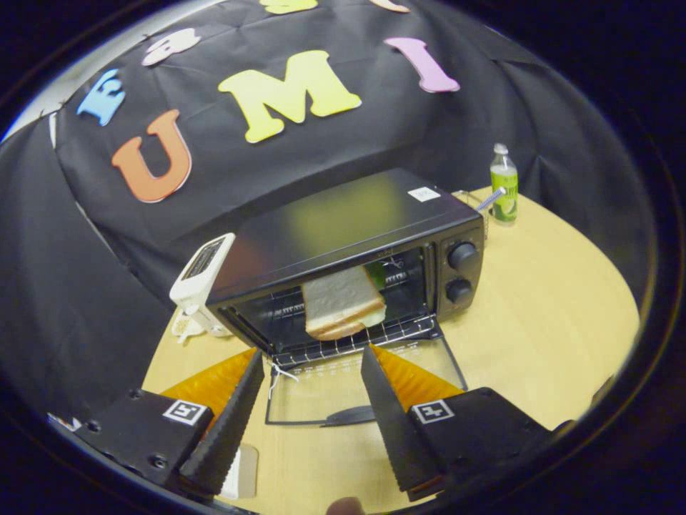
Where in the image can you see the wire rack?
(351, 343)

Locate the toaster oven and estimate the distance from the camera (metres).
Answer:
[351, 243], 0.236 metres

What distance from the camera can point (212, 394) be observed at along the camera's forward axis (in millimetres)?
75

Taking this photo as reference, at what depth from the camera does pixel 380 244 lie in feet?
0.719

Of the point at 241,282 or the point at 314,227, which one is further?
the point at 314,227

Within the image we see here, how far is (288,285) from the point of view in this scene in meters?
0.219

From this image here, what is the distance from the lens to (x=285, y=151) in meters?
0.550

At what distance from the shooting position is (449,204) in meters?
0.244

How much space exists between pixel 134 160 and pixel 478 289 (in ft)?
3.267

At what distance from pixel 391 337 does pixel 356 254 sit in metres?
0.151

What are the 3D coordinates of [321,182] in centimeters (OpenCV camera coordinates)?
(-5.6, -23.6, 60.3)

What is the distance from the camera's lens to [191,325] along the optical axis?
0.428 metres

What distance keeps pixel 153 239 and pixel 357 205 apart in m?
0.701

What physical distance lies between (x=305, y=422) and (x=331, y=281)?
234mm

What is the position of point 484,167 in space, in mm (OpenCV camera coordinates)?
(517, -363, 643)

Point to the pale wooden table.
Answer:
[551,315]

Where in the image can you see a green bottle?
(506, 180)

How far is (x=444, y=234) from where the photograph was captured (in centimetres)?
21.1

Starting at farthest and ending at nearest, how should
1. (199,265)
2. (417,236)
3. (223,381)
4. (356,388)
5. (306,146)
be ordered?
1. (306,146)
2. (199,265)
3. (356,388)
4. (417,236)
5. (223,381)

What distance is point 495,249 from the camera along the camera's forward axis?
397 millimetres

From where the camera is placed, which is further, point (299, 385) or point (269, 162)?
point (269, 162)
